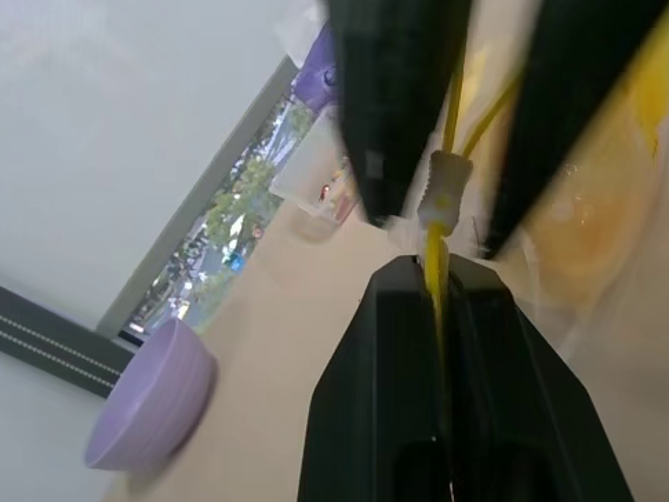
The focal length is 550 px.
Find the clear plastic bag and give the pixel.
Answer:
(595, 192)

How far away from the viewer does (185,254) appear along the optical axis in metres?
0.753

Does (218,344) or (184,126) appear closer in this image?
(218,344)

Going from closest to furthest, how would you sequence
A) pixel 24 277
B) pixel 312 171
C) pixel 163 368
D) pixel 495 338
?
pixel 495 338 → pixel 163 368 → pixel 312 171 → pixel 24 277

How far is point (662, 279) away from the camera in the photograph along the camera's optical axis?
0.523 feet

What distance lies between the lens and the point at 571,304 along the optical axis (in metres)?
0.184

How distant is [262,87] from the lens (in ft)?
2.446

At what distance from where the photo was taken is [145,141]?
70.5cm

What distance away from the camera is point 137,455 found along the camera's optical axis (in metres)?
0.413

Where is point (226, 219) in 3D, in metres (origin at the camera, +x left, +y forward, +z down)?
(0.147, 0.761, -0.044)

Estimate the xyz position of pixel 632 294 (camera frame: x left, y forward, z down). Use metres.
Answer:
(-0.095, 0.166, 0.014)

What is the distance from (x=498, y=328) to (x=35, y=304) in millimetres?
700

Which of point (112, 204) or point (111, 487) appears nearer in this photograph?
point (111, 487)

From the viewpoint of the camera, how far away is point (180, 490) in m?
0.367

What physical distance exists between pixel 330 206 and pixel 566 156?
0.375 metres

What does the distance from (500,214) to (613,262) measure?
0.131 m

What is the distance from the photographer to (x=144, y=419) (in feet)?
1.309

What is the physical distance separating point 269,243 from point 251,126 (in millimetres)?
278
